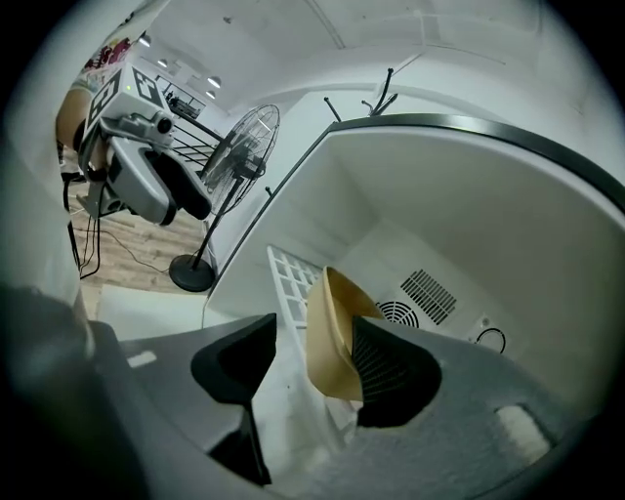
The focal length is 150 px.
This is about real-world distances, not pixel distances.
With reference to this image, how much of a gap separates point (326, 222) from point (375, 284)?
0.148 m

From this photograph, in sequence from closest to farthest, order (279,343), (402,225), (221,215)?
(402,225)
(279,343)
(221,215)

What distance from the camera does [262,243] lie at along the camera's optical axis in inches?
9.35

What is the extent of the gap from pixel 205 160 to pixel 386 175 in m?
3.616

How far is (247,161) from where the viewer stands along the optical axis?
31.95 inches

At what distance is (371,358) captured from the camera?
0.228 ft

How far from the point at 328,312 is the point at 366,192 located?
0.199 metres

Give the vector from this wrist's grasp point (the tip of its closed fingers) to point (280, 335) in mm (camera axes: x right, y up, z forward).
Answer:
(-75, -184, 239)

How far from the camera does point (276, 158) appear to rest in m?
1.128

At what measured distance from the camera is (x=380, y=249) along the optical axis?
0.279m

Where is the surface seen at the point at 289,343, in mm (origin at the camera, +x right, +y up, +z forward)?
(-57, -248, 329)

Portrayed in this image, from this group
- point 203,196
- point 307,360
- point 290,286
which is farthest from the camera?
point 290,286

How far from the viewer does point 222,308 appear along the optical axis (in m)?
0.279

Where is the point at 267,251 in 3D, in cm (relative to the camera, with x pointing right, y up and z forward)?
(-7.8, -1.2, 24.8)

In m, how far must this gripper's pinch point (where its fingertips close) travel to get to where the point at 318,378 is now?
0.053

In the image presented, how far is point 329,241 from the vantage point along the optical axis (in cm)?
28.9

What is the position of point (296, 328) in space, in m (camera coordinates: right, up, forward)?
(-0.016, -0.084, 0.136)

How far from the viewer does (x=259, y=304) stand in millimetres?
309

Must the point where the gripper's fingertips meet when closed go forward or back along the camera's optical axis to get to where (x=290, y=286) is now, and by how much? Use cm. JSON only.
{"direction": "forward", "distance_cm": 8.6}

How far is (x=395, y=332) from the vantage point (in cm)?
6.2

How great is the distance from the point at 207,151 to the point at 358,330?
3.740 metres

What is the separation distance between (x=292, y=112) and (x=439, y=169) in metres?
1.842

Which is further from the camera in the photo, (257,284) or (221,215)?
(221,215)

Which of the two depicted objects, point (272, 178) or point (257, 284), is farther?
point (272, 178)

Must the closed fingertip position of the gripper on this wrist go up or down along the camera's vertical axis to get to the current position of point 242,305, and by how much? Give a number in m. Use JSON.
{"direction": "down", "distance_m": 0.080}

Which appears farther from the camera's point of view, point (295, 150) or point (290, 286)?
point (295, 150)

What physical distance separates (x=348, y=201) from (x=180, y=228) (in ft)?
6.448
